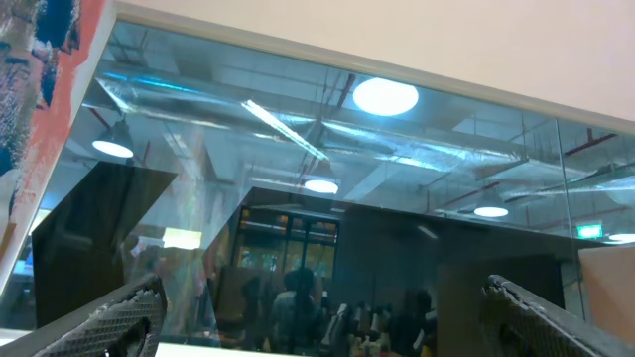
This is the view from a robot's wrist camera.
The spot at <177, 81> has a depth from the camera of 1029 mm.
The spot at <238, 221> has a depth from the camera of 946 mm.
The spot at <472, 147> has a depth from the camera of 1242 mm.
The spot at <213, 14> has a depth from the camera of 1008 mm.
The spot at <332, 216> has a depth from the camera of 1019 mm.
